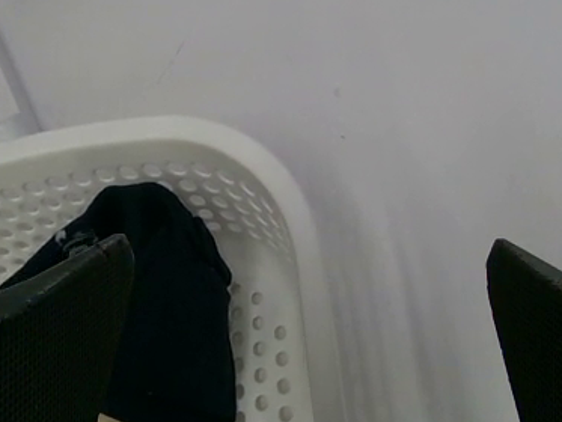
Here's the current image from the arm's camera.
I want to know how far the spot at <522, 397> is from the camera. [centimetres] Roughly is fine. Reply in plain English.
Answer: From where the picture was taken, the spot at <522, 397> is about 13 centimetres away.
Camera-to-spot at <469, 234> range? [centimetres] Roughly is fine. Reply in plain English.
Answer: The camera is separated from the spot at <469, 234> by 27 centimetres.
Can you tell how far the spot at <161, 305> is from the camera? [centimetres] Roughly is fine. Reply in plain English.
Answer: The spot at <161, 305> lies at roughly 24 centimetres from the camera.
